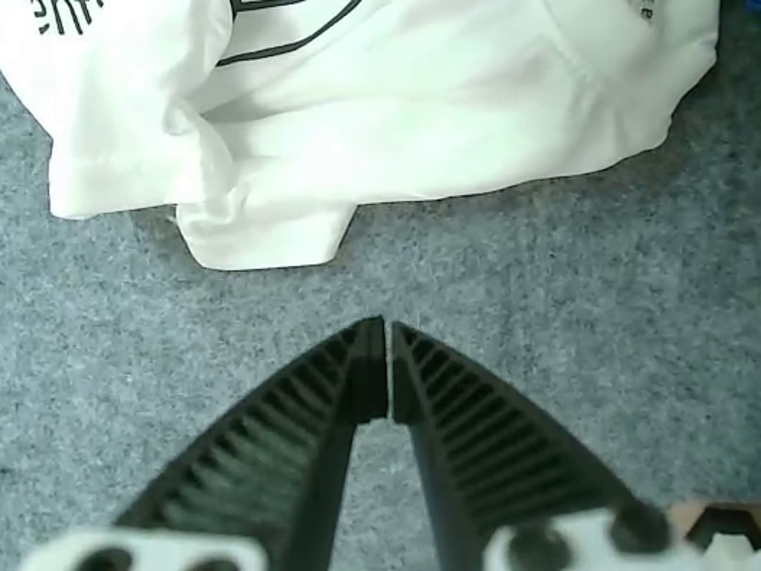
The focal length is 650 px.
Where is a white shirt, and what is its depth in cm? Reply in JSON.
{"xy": [267, 57], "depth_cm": 21.2}
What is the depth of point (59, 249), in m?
0.254
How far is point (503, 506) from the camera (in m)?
0.084
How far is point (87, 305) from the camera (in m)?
0.256
